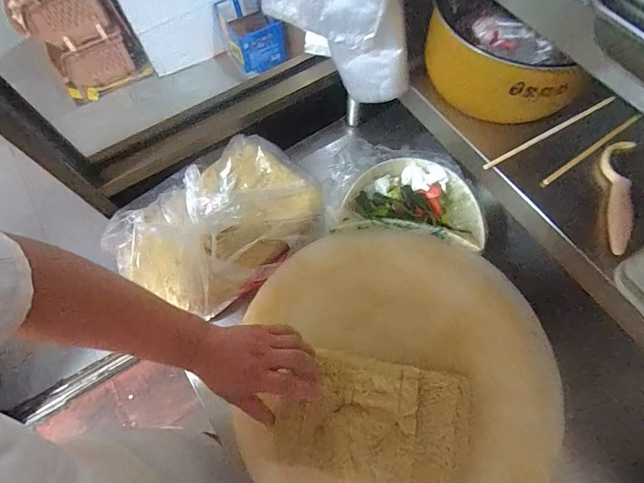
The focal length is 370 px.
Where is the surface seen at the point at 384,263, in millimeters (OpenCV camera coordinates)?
(103, 37, 618)

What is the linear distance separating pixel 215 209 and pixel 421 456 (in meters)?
0.464

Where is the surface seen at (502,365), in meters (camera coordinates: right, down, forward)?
(0.263, 0.180, 0.546)

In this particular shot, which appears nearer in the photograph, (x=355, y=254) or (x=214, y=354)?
(x=214, y=354)

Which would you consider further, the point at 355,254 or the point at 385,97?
the point at 355,254

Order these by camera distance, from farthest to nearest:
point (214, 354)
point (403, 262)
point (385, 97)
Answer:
point (403, 262), point (385, 97), point (214, 354)

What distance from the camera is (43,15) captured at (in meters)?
1.588

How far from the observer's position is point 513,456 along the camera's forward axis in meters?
0.500

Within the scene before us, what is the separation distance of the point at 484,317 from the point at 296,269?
0.990 feet

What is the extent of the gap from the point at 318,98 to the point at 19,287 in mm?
596

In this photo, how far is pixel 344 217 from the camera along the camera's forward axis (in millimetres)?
634

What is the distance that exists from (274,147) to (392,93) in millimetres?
249

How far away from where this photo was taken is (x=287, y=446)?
0.471m

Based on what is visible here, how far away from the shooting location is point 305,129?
779 millimetres

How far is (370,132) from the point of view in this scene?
2.630 feet

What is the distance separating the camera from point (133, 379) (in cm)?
137.4

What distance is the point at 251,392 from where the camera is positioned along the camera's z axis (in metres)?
0.448

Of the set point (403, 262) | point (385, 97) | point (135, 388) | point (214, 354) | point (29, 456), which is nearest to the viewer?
point (29, 456)

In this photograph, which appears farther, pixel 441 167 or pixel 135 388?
pixel 135 388

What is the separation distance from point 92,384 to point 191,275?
3.524 ft

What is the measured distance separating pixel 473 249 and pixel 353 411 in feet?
1.028

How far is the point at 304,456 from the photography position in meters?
0.465

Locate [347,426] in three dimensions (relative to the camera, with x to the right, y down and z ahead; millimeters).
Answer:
(33, 237, 479)
